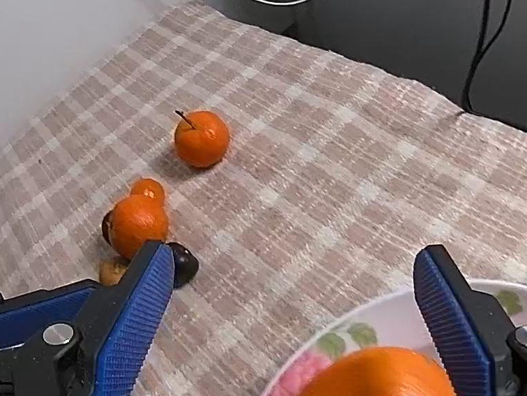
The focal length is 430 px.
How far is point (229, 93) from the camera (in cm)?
32.9
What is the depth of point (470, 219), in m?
0.220
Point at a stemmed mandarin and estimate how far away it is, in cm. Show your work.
Pixel: (203, 138)
Opposite edges: (199, 169), (204, 110)
Size in pixels = √((204 - 199)² + (169 - 110)²) = 59 px
Real size ≈ 3.8 cm
Depth = focal length · real size / size in pixels = 430 · 3.8 / 59 = 27.7 cm
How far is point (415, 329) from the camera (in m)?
0.167
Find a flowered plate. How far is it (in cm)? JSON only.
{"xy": [323, 348], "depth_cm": 16.5}
